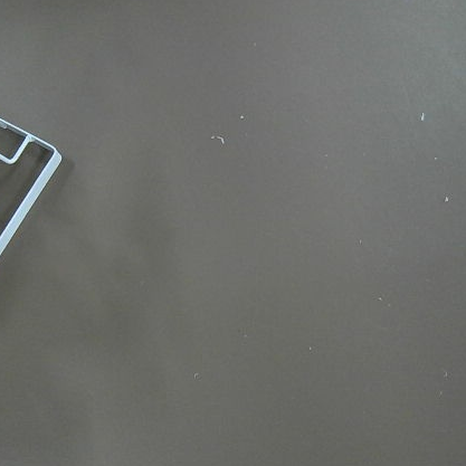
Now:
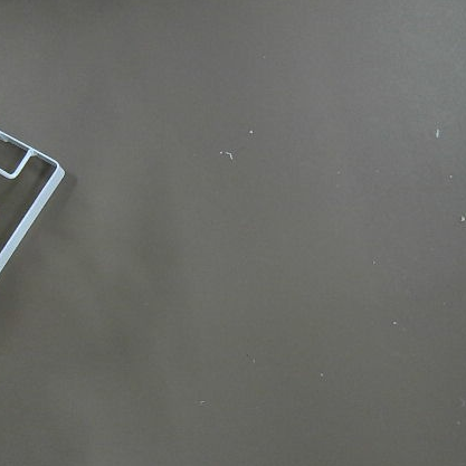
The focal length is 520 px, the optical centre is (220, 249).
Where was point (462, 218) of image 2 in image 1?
[445, 199]
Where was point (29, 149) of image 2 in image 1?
[27, 135]
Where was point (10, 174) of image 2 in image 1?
[9, 160]
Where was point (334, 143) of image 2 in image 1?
[322, 127]
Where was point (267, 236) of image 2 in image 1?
[257, 217]
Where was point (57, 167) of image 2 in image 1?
[54, 152]
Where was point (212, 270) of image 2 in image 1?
[205, 250]
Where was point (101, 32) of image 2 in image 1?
[95, 21]
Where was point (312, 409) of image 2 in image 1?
[300, 381]
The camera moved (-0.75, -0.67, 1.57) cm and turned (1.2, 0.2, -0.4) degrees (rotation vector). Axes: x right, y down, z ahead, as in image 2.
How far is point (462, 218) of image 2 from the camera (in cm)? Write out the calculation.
In image 1: (445, 199)
Lens distortion: small
Corrected for the turn = (445, 199) rotated by (-1.2, -0.2, 0.4) degrees = (443, 212)
Shift in x = 443 − 462 = -19 px
Pixels from centre = 443 − 220 = 223 px
Depth = (focal length × move right − pixels from centre × move ahead) ÷ shift = (520 × (-0.75) − 223 × 1.57) ÷ (-19) = (-390 − 350.11) ÷ (-19) = -740.11 ÷ (-19) = 39.0 cm
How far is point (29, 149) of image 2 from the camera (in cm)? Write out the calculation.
In image 1: (27, 135)
Lens distortion: small
Corrected for the turn = (27, 135) rotated by (-1.2, -0.2, 0.4) degrees = (27, 145)
Shift in y = 145 − 149 = -4 px, too small to triangulate
Depth by eye ≈ 39.4 cm
